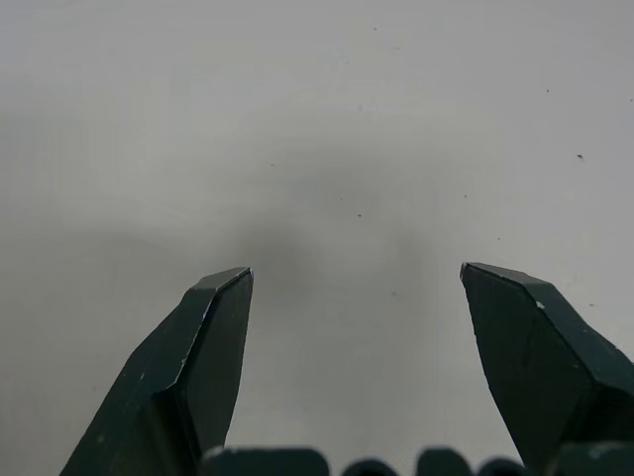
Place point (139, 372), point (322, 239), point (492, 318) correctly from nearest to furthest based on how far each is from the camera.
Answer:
point (139, 372) < point (492, 318) < point (322, 239)

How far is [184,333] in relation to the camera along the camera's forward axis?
2.65 inches

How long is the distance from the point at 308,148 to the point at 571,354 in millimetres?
135

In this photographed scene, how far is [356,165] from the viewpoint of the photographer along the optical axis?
0.174 metres

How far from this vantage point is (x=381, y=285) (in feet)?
0.499

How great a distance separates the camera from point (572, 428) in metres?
0.063

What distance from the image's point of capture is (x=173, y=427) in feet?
0.200

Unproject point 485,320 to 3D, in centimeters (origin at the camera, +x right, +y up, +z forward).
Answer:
(4.0, -1.9, 9.0)

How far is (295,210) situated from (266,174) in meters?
0.022

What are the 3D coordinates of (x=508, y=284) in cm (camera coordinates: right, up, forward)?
(4.0, -1.0, 8.0)

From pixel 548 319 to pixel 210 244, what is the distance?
0.126 m

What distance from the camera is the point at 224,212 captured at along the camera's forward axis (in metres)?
0.169

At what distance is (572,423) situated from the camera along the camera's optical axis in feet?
0.207

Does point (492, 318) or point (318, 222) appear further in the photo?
point (318, 222)

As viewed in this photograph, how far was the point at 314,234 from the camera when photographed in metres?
0.166

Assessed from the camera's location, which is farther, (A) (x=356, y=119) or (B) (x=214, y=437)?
(A) (x=356, y=119)

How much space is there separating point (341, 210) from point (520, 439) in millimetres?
110

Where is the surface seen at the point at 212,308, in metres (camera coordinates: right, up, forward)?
(-0.018, -0.013, 0.073)

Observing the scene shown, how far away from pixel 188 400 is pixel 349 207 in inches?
4.70

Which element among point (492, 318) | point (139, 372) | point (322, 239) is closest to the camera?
point (139, 372)

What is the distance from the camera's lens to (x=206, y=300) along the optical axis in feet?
0.245

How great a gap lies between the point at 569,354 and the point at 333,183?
121 millimetres

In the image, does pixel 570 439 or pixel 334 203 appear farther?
pixel 334 203
